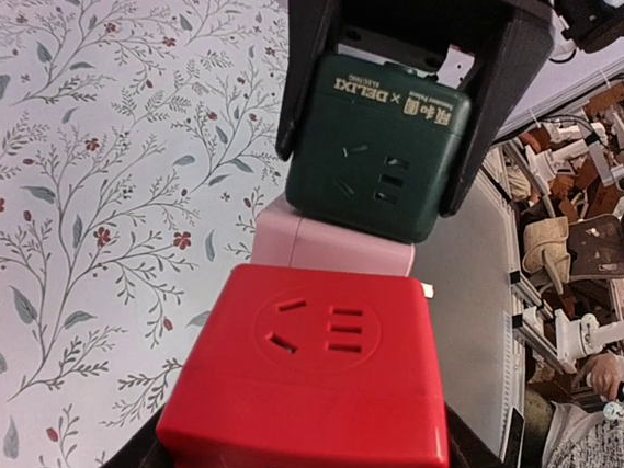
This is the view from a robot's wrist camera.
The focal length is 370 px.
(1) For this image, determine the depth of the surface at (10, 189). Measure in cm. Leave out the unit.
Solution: 23.2
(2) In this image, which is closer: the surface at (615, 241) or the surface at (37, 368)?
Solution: surface at (37, 368)
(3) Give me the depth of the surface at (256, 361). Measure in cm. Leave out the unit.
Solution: 7.8
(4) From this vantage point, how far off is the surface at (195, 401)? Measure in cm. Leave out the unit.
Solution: 6.8
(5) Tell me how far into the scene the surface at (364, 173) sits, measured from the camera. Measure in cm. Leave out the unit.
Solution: 12.4
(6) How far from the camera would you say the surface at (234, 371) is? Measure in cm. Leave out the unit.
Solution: 7.6
